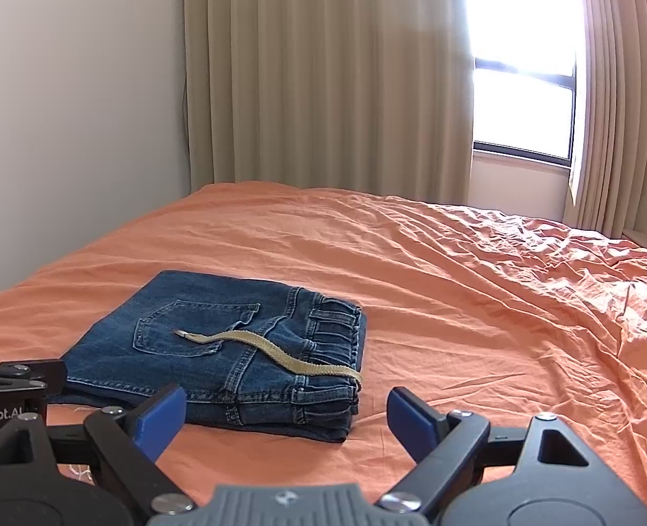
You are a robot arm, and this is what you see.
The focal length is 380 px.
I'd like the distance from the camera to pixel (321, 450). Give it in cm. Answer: 31.3 cm.
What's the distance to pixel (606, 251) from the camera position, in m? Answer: 0.901 m.
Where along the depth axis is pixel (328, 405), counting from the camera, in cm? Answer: 32.1 cm.
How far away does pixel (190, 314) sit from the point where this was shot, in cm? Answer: 43.3 cm.
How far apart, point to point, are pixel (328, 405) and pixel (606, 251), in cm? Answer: 100.5 cm.
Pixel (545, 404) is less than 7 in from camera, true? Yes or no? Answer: No.
